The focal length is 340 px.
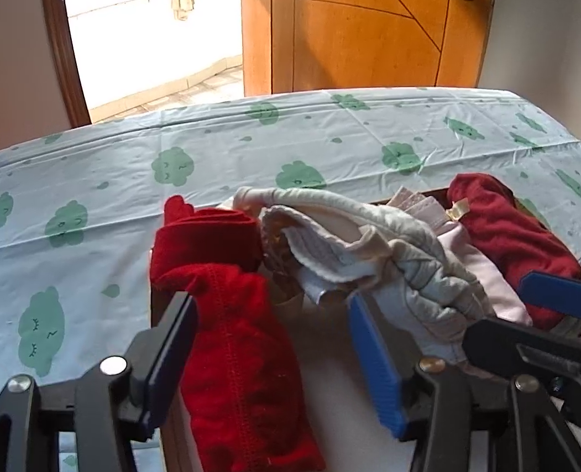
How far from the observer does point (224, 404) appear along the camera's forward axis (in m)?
0.125

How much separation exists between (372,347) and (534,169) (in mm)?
405

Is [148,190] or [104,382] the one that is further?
[148,190]

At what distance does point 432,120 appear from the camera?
419 mm

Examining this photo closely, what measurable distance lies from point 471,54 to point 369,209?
80.9 cm

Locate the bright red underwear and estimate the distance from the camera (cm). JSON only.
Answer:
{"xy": [238, 367], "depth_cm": 13.3}

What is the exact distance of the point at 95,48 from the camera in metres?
1.834

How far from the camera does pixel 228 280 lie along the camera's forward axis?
15.4 centimetres

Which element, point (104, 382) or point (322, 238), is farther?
point (322, 238)

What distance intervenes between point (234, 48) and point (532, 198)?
9.861 ft

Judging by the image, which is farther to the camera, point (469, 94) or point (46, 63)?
point (46, 63)

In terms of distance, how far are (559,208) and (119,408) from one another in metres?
0.422

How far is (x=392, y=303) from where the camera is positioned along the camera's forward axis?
0.476 feet

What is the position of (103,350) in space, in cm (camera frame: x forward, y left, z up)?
(17.7, 11.4, -7.3)

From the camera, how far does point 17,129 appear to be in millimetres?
676

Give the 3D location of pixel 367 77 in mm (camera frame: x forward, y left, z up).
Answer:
(944, -245, 484)

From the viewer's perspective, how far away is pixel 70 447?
13.0 centimetres

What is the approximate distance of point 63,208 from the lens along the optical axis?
0.869 feet
